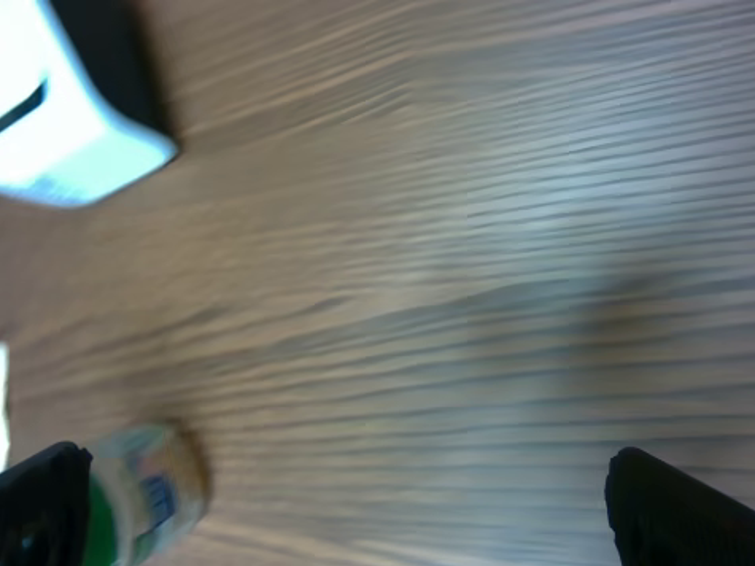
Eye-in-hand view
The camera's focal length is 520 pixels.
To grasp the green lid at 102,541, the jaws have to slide left.
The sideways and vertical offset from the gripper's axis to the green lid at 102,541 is 4.5 inches left and 4.9 inches down.
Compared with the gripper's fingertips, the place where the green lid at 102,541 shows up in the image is lower.
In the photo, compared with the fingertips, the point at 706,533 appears lower.
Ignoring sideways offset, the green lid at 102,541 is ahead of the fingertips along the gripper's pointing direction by 3.3 inches.
